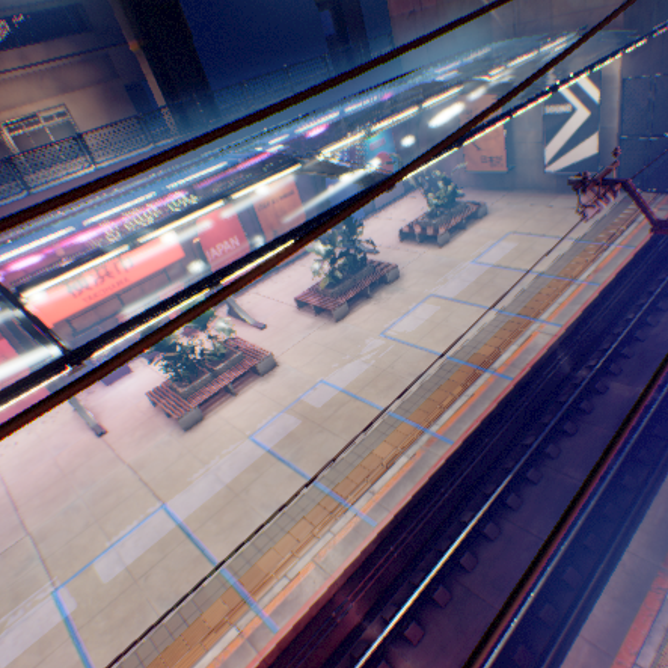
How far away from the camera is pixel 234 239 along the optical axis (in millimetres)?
23555

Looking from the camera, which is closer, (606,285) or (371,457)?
(371,457)

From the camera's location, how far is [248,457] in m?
14.4

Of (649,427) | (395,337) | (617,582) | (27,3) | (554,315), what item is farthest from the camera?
(27,3)

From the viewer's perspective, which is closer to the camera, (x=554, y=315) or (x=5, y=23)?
(x=554, y=315)

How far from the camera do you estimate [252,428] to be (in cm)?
1548

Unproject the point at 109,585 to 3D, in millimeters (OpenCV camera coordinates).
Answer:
(-5393, 6163, 12041)

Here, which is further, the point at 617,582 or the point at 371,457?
the point at 371,457

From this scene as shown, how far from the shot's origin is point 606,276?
16806 mm

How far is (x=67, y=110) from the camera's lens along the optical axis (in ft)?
121

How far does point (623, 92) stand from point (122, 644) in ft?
84.8

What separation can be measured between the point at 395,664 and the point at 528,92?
15.6 meters

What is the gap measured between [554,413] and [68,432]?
1692cm

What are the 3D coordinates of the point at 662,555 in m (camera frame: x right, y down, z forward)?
(6.36, 4.29, 8.49)

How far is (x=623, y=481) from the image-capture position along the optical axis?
11122mm

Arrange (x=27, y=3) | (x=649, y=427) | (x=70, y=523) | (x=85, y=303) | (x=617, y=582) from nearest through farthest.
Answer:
1. (x=617, y=582)
2. (x=649, y=427)
3. (x=70, y=523)
4. (x=85, y=303)
5. (x=27, y=3)

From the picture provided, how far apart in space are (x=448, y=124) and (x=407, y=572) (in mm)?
24260

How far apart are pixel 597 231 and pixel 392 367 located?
449 inches

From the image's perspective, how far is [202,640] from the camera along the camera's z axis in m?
10.1

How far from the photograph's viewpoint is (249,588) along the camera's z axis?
35.3 ft

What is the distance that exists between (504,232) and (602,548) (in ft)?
50.5

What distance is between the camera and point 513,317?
1639 cm

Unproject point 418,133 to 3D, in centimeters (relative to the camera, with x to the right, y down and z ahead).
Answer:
(522, -1195, 2929)
